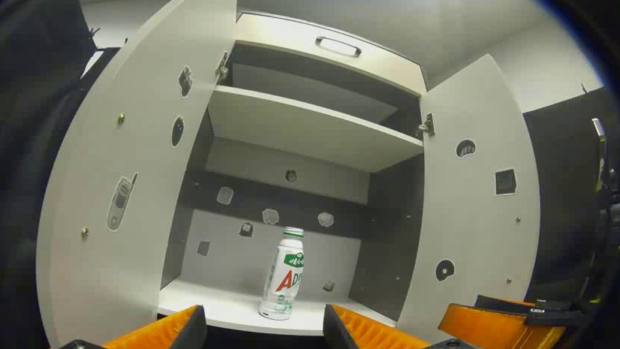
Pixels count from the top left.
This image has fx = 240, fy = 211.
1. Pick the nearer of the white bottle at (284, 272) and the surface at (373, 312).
the white bottle at (284, 272)
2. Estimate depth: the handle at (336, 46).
50.8 cm
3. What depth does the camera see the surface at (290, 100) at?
44.6 cm
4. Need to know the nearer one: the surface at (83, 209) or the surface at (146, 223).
the surface at (83, 209)
